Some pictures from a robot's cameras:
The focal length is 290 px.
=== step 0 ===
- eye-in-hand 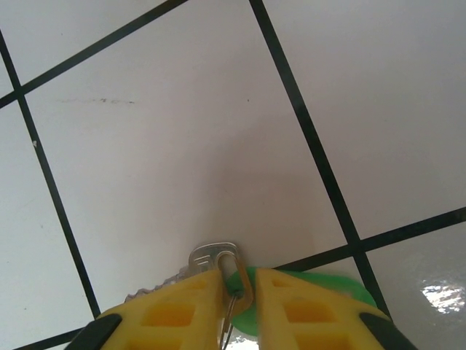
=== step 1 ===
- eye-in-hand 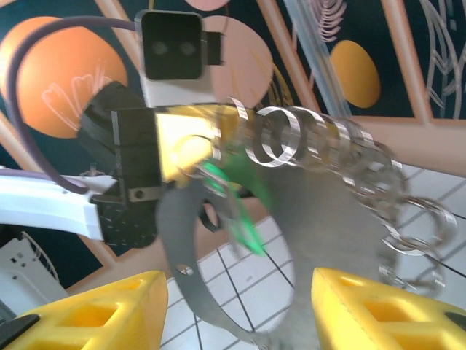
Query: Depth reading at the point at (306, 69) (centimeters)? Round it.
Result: 80 cm, roughly.
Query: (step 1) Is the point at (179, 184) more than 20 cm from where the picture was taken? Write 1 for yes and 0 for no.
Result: 0
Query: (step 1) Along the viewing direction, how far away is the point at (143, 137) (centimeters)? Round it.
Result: 19 cm, roughly.
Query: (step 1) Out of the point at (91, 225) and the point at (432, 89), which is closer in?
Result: The point at (91, 225) sits closer.
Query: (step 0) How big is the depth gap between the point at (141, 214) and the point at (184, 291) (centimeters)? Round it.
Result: By about 3 cm.
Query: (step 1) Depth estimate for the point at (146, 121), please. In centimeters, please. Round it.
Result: 19 cm, roughly.
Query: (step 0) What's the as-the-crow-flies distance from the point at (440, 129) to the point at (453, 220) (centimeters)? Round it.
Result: Best guess: 3 cm.
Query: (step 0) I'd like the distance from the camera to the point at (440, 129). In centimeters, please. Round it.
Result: Its depth is about 8 cm.
